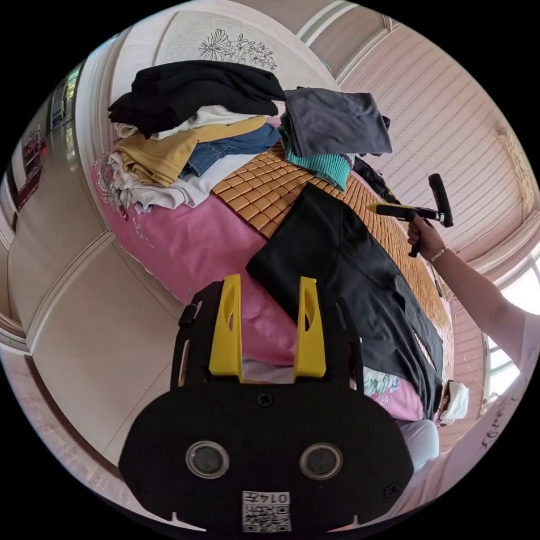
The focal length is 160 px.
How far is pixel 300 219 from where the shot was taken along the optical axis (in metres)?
0.329

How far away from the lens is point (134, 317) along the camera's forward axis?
21.84 inches

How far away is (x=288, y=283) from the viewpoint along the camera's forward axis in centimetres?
24.7

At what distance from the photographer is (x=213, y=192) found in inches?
10.90

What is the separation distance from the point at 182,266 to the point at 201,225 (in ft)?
0.251

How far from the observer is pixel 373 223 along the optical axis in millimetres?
579

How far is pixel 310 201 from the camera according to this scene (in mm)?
370

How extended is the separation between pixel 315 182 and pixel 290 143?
0.523ft

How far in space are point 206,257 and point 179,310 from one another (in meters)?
0.579

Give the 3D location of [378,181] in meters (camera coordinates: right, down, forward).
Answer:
(0.877, -0.725, 0.997)

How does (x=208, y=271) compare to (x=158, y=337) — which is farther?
(x=158, y=337)

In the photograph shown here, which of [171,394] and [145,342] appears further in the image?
[145,342]

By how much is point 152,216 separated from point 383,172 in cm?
239.5

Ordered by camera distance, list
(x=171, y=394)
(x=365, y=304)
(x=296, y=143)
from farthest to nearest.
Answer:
(x=296, y=143)
(x=365, y=304)
(x=171, y=394)

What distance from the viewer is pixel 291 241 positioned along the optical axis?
294 millimetres

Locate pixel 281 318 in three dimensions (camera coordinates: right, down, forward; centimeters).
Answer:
(1.9, 7.7, 24.8)

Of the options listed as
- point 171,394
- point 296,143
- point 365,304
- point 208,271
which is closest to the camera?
point 171,394

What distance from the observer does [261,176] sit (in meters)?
0.367

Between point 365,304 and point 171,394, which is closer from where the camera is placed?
point 171,394

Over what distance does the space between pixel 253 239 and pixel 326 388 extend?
251 millimetres

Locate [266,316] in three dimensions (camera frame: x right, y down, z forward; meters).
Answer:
(-0.006, 0.073, 0.247)

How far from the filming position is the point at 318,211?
1.193 feet

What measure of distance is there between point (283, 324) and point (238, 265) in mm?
118
